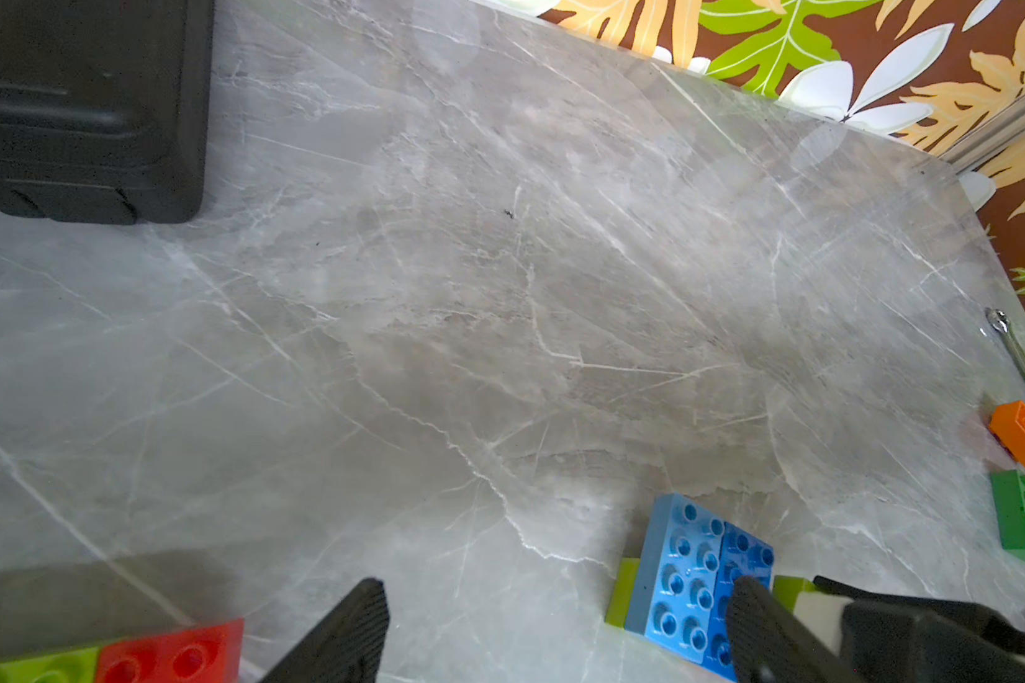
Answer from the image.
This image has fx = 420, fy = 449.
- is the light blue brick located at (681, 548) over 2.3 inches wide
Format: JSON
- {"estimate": false}
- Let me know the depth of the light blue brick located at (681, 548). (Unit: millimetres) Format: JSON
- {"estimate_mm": 204}
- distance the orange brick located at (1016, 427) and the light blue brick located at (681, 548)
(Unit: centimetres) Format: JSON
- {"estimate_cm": 39.9}
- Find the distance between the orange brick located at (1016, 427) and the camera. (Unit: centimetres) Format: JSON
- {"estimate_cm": 37.9}
